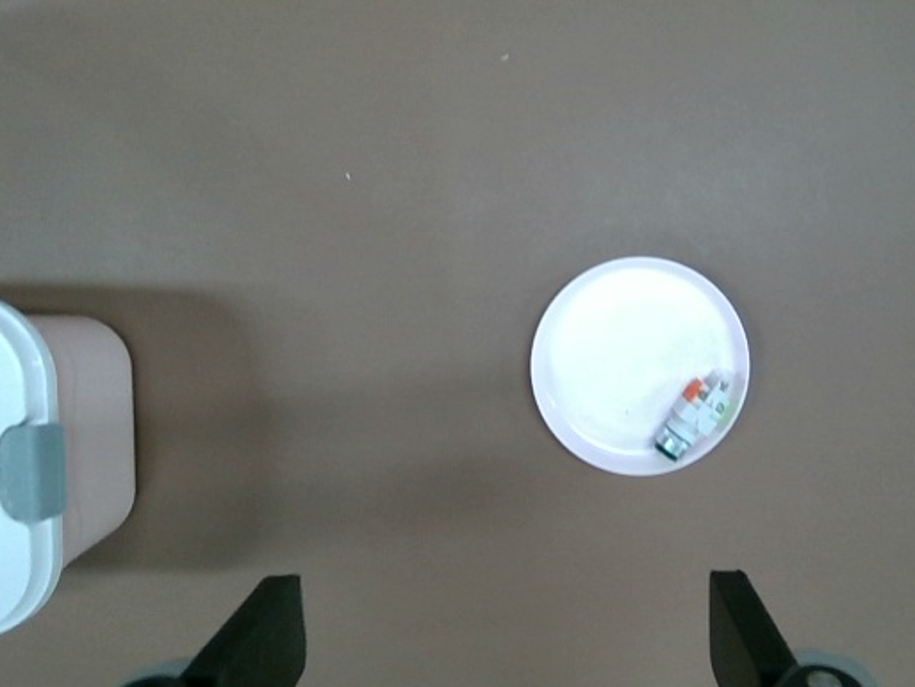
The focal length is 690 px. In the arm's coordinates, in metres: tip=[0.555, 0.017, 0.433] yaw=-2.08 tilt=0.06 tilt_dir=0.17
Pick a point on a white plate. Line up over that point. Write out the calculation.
White plate: at (641, 327)
Where the gripper would land: (554, 371)
Error right in the picture ≈ 0.074 m
Error up in the picture ≈ 0.037 m
Picture right, in the arm's axes = (cos(yaw), sin(yaw)) = (cos(-2.08), sin(-2.08)) = (-0.487, -0.873)
Picture up, in the arm's axes = (-sin(yaw), cos(yaw)) = (0.873, -0.487)
Move = error right × picture right + error up × picture up = 0.074 × (-0.487, -0.873) + 0.037 × (0.873, -0.487) = (-0.004, -0.083) m
New position = tip + move = (0.555, 0.017) + (-0.004, -0.083) = (0.551, -0.066) m
Length of the move = √((-0.004)² + (-0.083)²) = 0.083 m
Already lined up (within 0.02 m)? 0.083 ≥ 0.02, so no
